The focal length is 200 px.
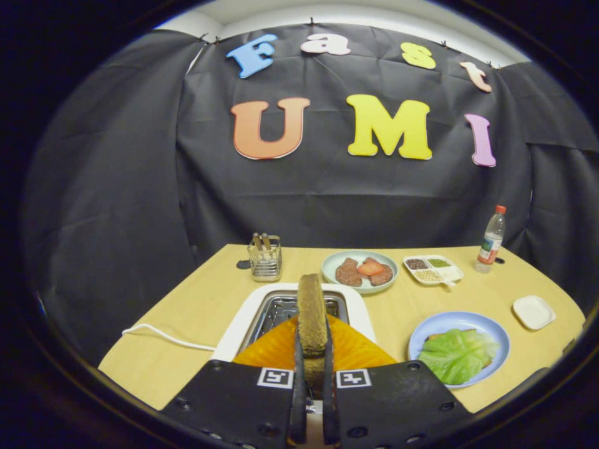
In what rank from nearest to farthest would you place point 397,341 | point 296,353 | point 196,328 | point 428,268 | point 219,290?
point 296,353, point 397,341, point 196,328, point 219,290, point 428,268

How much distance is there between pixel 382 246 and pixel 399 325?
1.728 feet

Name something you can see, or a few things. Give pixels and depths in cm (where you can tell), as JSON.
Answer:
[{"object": "round pale-green plate", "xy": [336, 265], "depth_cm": 52.5}, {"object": "small white square dish", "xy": [533, 312]}, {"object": "clear plastic bottle", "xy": [490, 240]}, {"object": "wire rack", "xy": [265, 259]}, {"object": "pale green leafy greens", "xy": [457, 355]}, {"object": "white toaster", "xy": [241, 324], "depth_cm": 13.2}]

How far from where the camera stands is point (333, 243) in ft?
2.608

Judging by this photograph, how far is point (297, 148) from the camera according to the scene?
716mm

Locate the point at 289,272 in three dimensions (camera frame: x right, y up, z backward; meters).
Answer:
(-0.028, -0.147, -0.523)

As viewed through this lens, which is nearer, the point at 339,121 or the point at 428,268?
the point at 428,268

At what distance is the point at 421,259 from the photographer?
20.38 inches

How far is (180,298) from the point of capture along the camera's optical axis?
0.372 meters

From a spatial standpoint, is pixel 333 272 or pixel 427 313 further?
pixel 333 272

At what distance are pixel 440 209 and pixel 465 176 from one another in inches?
8.73

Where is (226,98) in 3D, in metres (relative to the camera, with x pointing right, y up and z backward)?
(-0.349, 0.641, -0.671)

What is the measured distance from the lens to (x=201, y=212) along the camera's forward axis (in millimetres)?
812

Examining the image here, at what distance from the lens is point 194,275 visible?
0.487 m

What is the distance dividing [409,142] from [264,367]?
2.829 ft

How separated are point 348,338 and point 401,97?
0.932m

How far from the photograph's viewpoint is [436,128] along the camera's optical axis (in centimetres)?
60.1

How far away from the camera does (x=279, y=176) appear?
0.748 metres
